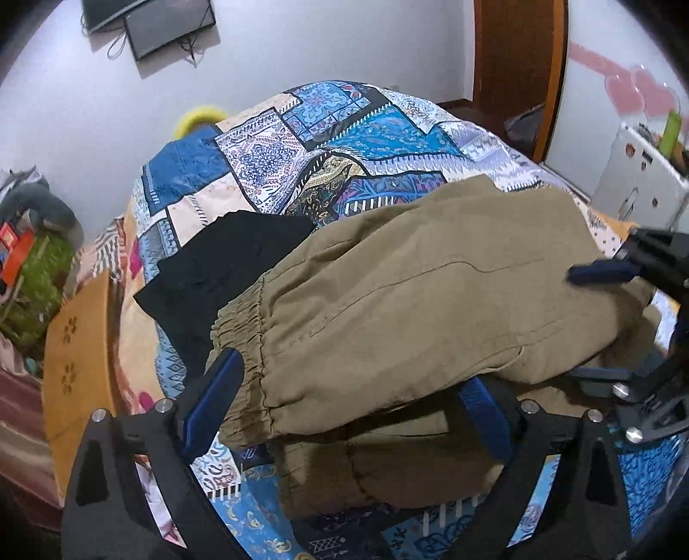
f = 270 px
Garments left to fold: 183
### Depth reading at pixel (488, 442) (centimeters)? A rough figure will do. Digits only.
7

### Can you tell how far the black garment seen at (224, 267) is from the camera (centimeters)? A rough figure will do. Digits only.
37

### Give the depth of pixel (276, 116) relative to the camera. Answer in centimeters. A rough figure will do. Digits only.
55

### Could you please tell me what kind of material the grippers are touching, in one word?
Fabric

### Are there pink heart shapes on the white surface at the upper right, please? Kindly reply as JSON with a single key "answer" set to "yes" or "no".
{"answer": "yes"}

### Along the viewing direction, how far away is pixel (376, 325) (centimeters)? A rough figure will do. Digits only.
12

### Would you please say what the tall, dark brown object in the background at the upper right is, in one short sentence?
It is a wooden door.

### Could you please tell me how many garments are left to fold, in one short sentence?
There are 183 garments left to fold.

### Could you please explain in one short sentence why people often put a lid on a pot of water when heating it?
A lid traps heat so the water boils faster.

